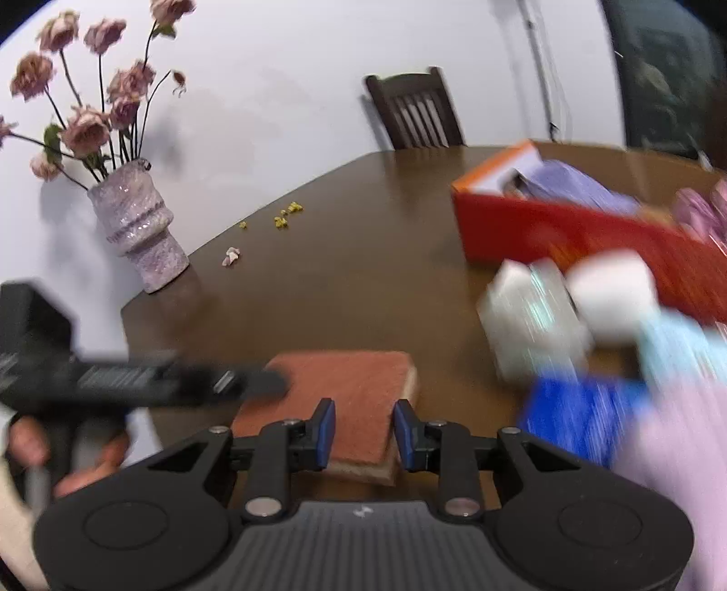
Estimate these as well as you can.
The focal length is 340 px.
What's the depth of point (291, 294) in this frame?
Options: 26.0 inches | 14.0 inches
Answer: 14.0 inches
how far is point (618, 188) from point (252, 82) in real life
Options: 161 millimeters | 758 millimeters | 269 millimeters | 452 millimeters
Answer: 758 millimeters
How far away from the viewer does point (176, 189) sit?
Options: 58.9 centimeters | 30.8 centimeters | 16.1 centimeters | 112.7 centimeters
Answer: 58.9 centimeters
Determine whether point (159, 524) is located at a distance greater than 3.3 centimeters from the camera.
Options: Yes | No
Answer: Yes
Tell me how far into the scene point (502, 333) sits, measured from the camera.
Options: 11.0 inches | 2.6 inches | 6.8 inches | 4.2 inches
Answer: 6.8 inches
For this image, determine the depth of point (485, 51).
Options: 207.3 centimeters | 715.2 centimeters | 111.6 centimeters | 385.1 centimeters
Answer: 111.6 centimeters
